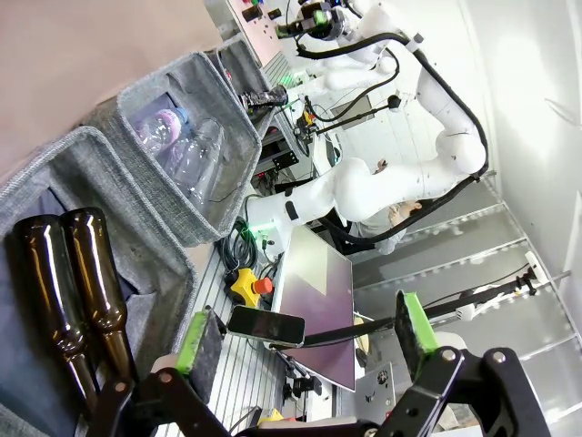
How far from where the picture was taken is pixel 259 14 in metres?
1.607

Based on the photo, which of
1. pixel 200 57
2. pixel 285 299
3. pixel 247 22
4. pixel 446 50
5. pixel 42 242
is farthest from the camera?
pixel 446 50

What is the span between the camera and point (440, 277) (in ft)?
9.345

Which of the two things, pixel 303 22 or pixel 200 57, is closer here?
pixel 200 57

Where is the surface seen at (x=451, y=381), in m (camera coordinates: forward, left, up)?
(0.078, -0.045, -0.044)

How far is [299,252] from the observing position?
1147mm

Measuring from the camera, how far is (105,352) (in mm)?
270

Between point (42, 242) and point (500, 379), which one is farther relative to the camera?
point (42, 242)

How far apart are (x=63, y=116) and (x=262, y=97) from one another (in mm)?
614

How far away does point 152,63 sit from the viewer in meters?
0.521

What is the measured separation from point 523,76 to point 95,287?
2.964 metres

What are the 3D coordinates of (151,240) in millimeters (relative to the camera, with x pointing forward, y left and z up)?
(348, 157, -19)

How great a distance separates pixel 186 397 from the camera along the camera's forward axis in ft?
0.277

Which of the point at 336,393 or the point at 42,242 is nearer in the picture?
the point at 42,242

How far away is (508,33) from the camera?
192.1cm

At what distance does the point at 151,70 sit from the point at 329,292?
2.923ft

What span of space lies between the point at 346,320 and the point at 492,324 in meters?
1.933

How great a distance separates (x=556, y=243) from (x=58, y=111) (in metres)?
3.161

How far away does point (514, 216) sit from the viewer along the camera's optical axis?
9.382 feet

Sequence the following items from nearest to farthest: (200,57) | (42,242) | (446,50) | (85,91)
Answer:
(42,242) < (85,91) < (200,57) < (446,50)

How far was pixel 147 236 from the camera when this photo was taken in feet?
1.129

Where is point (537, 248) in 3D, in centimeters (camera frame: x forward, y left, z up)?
(250.5, -233.8, -22.8)

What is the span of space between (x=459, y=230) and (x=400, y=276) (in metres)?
0.797
